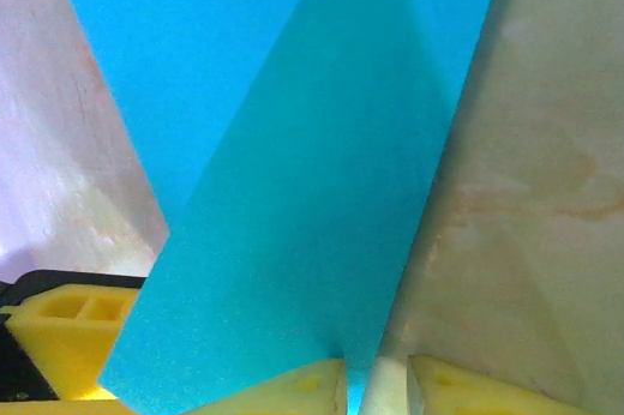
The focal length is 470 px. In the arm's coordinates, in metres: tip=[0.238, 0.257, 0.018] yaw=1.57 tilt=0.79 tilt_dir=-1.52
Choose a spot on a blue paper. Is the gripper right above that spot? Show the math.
Blue paper: pixel (275, 276)
Going straight down, the gripper lands at: (379, 377)
Offset right in the image ≈ -0.016 m
Offset up in the image ≈ 0.023 m
Image right, in the arm's axes = (cos(yaw), sin(yaw)) = (cos(1.57), sin(1.57)) = (0.001, 1.000)
Image up, in the arm's axes = (-sin(yaw), cos(yaw)) = (-1.000, 0.001)
Move = offset right × image right + offset up × image up = -0.016 × (0.001, 1.000) + 0.023 × (-1.000, 0.001) = (-0.023, -0.016) m
Goal = tip + move = (0.238, 0.257) + (-0.023, -0.016) = (0.215, 0.241) m
Length of the move = √((-0.023)² + (-0.016)²) = 0.028 m
Lined up (within 0.02 m)? 0.028 ≥ 0.02, so no
